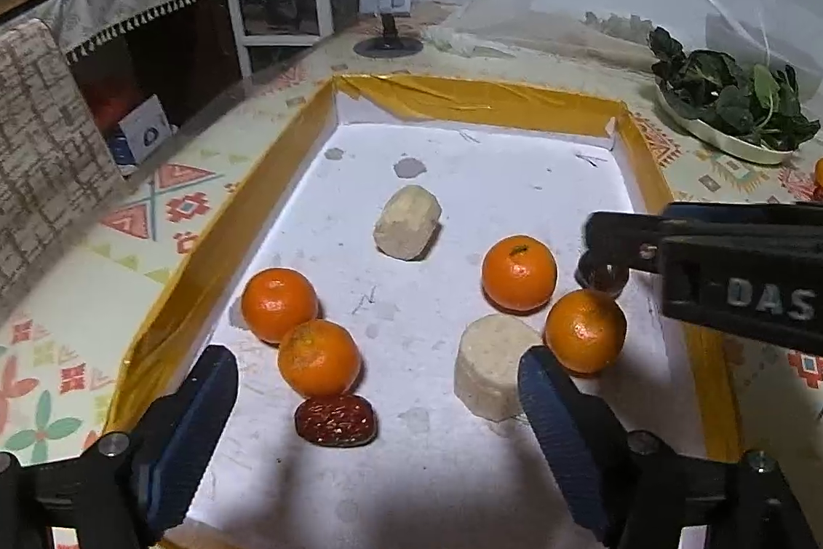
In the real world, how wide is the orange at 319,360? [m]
From the image, the width of the orange at 319,360 is estimated at 0.031 m.
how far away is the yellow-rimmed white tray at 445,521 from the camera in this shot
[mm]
The z-distance from the camera to the yellow-rimmed white tray at 445,521 is 137 mm.
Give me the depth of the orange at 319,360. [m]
In camera coordinates, the orange at 319,360 has a depth of 0.165 m.
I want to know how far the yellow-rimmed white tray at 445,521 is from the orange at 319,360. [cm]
A straight line from the yellow-rimmed white tray at 445,521 to the orange at 319,360 would be 7.8 cm long.
